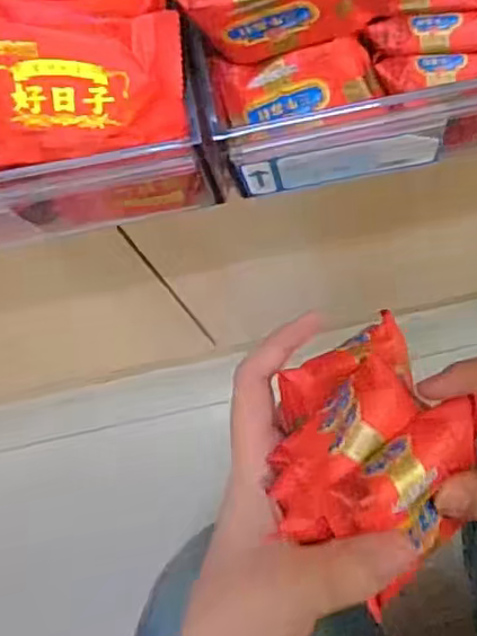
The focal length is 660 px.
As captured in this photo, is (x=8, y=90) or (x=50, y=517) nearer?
(x=8, y=90)

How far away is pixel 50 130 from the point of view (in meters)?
0.272

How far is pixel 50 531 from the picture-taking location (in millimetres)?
1105

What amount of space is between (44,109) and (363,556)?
0.674 feet

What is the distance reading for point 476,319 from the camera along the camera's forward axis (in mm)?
859

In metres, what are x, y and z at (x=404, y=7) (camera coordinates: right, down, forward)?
(0.073, -0.138, 0.268)

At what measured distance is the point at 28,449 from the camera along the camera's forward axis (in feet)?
3.707

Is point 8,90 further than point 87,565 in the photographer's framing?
No

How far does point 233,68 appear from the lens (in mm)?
288

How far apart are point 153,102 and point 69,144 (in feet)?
0.125

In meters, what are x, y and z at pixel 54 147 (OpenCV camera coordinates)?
(-0.073, -0.071, 0.278)

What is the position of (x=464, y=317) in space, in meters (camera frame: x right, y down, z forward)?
(0.307, -0.001, 0.875)

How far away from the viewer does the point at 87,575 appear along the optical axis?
3.656 ft

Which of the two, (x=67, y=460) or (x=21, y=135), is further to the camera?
(x=67, y=460)

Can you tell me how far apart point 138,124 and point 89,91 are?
0.074 ft

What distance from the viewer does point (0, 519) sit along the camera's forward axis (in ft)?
3.545

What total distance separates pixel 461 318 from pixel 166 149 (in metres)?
0.683

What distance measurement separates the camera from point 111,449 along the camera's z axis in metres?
1.166

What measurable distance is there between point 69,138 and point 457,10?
17.2cm

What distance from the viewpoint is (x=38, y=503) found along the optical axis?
43.65 inches

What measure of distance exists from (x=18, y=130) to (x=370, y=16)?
0.152 m
